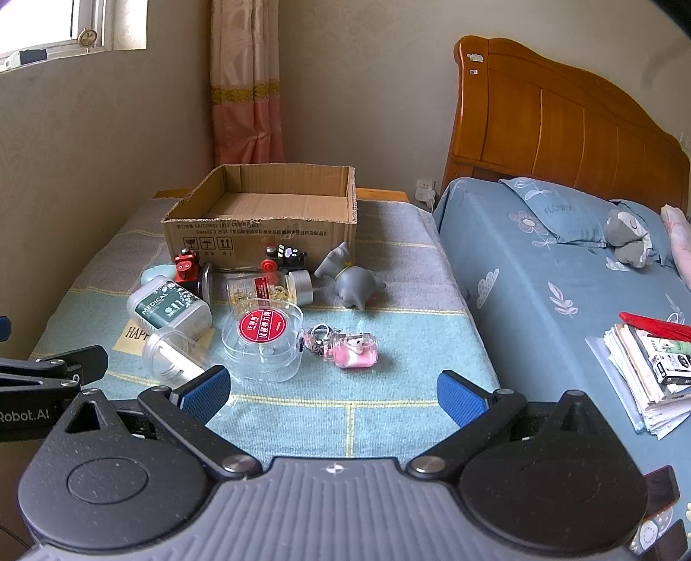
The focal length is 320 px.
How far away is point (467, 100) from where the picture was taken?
963 millimetres

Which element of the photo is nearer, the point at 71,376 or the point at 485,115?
the point at 71,376

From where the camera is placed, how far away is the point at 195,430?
6.6cm

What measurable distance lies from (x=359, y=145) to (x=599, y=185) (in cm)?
115.4

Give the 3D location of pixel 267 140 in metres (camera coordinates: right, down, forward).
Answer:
(-0.225, -0.521, 0.976)

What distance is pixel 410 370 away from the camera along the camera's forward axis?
1.019 ft

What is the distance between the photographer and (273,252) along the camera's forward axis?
36.4cm

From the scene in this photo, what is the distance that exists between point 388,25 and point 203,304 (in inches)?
50.07

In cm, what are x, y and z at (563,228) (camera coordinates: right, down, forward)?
(70.7, -20.7, 79.4)

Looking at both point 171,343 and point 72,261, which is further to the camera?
point 72,261

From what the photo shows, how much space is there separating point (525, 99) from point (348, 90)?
723 mm

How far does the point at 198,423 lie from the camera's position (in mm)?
70

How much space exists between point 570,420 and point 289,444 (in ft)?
0.73

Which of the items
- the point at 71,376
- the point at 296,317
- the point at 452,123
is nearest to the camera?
the point at 71,376

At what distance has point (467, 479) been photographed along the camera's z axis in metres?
0.05

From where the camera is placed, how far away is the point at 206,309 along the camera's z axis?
31.8 centimetres

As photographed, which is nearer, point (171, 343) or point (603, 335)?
point (171, 343)

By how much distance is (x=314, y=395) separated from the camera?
0.930 ft

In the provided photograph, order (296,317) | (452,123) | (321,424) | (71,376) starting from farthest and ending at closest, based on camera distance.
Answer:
1. (452,123)
2. (296,317)
3. (321,424)
4. (71,376)

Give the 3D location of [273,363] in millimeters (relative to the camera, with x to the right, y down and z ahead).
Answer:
(-57, 63, 293)

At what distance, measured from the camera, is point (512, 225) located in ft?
2.75

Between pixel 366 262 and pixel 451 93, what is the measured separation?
3.614ft

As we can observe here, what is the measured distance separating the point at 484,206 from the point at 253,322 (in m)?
0.89
